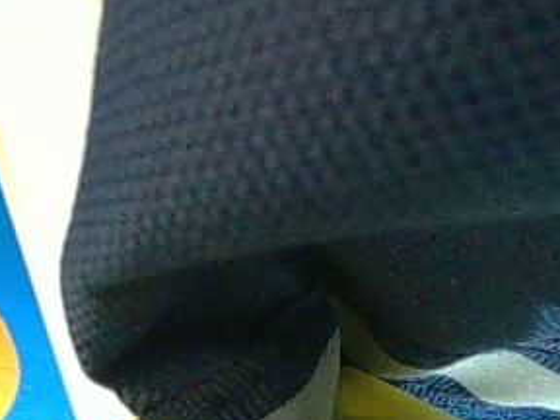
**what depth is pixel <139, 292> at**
About 6.2 centimeters.

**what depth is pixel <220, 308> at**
About 6.5 centimeters.

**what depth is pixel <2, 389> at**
About 68.6 centimeters.

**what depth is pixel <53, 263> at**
About 70.5 centimeters.

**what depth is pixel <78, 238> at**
About 6.4 centimeters.

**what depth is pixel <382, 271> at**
About 7.8 centimeters.

